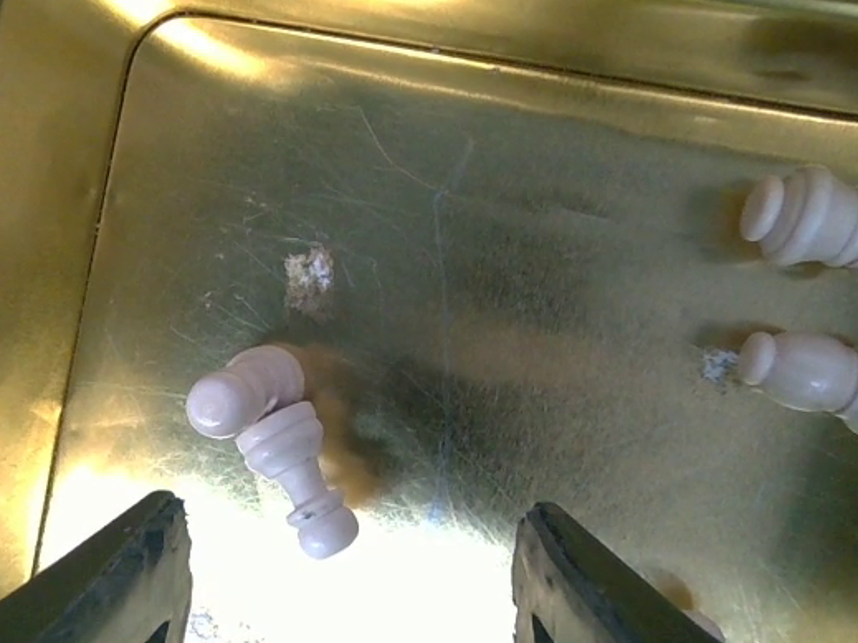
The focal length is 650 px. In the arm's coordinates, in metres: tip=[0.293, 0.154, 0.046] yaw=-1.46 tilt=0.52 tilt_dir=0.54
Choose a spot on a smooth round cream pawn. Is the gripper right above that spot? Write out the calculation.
Smooth round cream pawn: pixel (807, 372)
Where the gripper would land: (398, 467)
Offset right in the image: about 0.066 m
Offset up in the image: about 0.021 m
Image right, in the arm's axes = (cos(yaw), sin(yaw)) = (cos(-1.46), sin(-1.46)) = (0.111, -0.994)
Image up, in the arm's axes = (-sin(yaw), cos(yaw)) = (0.994, 0.111)
Move = offset right * image right + offset up * image up = 0.066 * (0.111, -0.994) + 0.021 * (0.994, 0.111) = (0.028, -0.063) m
Target = tip + move = (0.293, 0.154) + (0.028, -0.063) = (0.321, 0.091) m
Distance to move = sqrt(0.028^2 + (-0.063)^2) = 0.069 m
Lined up (within 0.02 m)? 0.069 >= 0.02, so no
